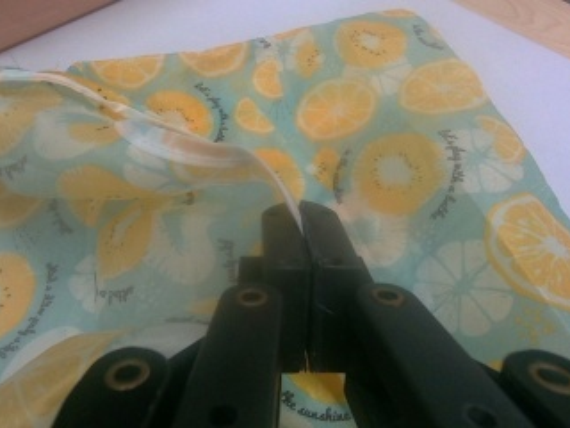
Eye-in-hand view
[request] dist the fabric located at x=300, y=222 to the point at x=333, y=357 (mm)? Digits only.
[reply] 36
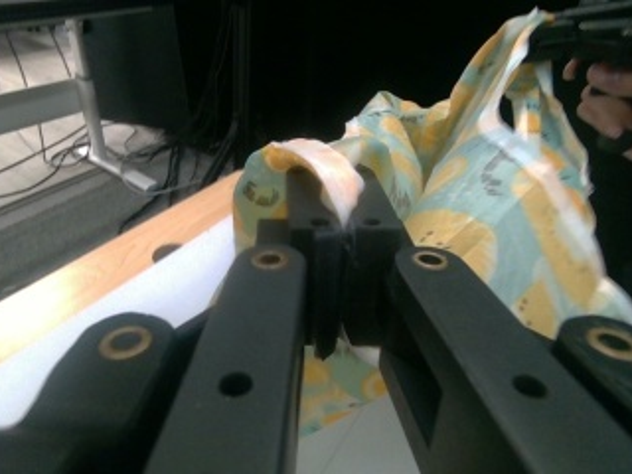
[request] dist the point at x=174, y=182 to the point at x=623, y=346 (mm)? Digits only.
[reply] 1846
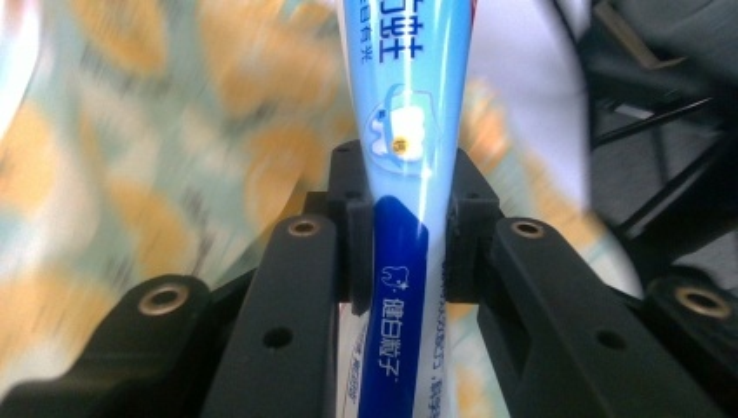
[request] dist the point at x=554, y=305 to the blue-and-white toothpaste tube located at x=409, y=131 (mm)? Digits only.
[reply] 46
